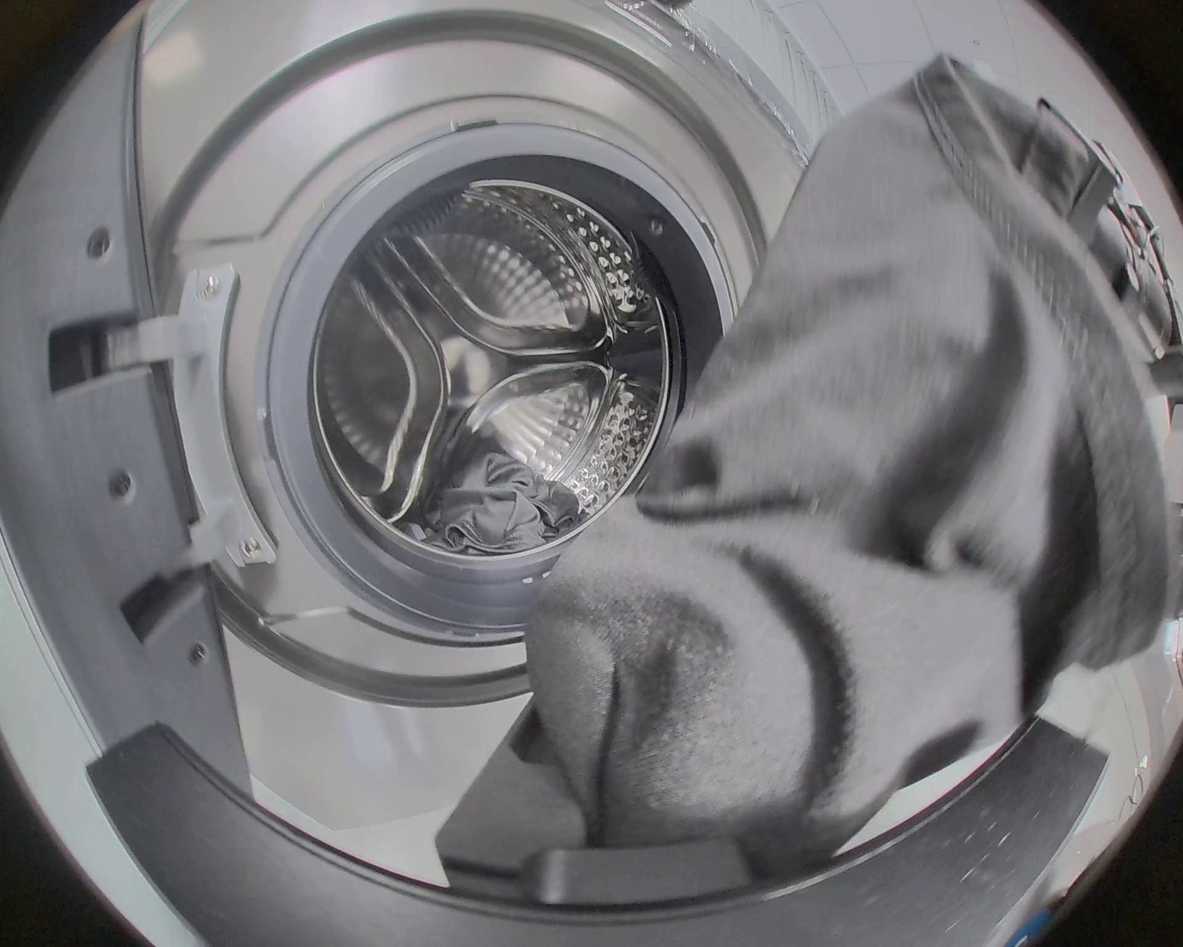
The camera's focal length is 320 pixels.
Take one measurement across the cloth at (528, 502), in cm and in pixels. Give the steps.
Actual size ≈ 19.3 cm
Endpoints: (438, 502), (578, 502)
Apparent size = 578 - 438 = 140 px
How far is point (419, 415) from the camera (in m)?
0.387
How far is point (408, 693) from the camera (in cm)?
17.6
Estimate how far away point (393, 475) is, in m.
0.401
